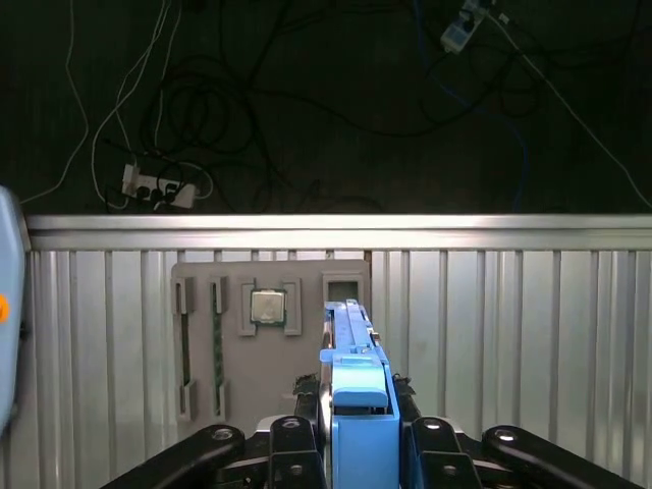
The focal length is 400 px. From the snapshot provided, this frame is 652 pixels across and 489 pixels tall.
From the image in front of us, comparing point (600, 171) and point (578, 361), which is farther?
point (600, 171)

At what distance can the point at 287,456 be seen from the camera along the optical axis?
9.5cm

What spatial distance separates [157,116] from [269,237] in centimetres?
104.1

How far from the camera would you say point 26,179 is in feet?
4.219

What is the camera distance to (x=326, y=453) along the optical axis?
0.417 ft

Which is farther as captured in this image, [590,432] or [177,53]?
[177,53]

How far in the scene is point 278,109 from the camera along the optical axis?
4.073ft

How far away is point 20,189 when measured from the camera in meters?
1.287

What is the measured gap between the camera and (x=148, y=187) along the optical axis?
1243 millimetres

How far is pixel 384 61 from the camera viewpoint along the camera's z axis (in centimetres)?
122.7

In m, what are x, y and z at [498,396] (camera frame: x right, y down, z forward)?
(0.185, 0.158, 0.428)

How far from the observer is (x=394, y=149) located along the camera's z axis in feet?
4.071

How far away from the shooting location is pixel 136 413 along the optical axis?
0.436 metres

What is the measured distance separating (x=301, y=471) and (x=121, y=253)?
1.325 ft

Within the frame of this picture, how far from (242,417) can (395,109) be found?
3.464 ft

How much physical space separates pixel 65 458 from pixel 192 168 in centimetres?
96.0

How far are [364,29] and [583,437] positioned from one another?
1.192m

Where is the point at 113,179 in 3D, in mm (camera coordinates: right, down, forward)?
(-675, -221, 1271)

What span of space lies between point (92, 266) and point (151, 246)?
0.225 feet

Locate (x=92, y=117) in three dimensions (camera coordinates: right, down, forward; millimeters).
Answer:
(-746, -420, 1274)

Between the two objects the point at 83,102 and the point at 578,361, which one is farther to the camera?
the point at 83,102
